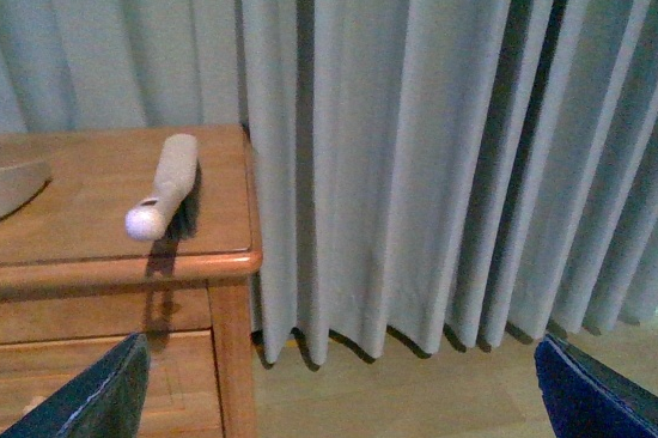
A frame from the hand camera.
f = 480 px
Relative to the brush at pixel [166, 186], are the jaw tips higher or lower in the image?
Lower

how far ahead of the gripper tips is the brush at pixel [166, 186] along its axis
290 mm

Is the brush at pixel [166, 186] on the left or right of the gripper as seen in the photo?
Left

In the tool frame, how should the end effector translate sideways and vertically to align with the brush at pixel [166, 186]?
Left by 120 mm, down by 86 mm

